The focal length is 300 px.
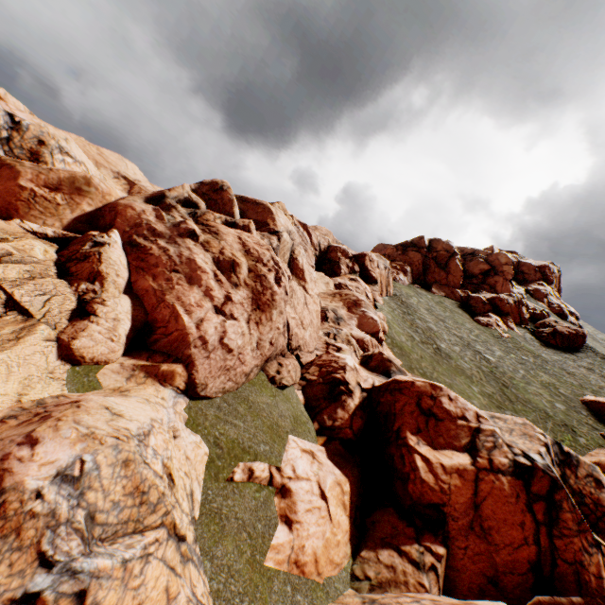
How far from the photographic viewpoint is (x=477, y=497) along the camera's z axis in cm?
1020

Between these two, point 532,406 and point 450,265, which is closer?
point 532,406

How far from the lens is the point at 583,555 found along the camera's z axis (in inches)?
387

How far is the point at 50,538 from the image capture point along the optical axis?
3910mm

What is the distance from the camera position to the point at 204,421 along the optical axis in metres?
9.27

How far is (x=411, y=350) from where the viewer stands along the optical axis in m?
32.1

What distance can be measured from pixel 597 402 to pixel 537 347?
1559cm

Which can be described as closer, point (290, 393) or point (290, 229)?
point (290, 393)

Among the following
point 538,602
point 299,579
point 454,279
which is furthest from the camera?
point 454,279

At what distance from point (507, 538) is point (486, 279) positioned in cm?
6646

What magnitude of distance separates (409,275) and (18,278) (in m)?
55.6

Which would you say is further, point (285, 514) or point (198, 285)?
point (198, 285)

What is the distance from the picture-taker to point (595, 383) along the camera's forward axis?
131 feet

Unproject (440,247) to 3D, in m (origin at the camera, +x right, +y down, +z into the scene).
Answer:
(27.76, -11.16, 61.06)

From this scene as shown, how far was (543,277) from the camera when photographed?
7475 cm

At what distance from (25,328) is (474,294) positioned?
209 ft

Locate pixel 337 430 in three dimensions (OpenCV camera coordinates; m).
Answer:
(1.36, 5.05, 11.94)

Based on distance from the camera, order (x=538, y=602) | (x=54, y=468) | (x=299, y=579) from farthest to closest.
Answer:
(x=538, y=602) > (x=299, y=579) > (x=54, y=468)

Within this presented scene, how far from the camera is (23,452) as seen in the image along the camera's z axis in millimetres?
4566

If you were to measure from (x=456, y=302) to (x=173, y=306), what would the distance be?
187 ft

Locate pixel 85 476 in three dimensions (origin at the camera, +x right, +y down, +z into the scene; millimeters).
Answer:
(-3311, 2662, 4617)

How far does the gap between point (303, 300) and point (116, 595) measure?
15.0m

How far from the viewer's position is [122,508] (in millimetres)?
4914
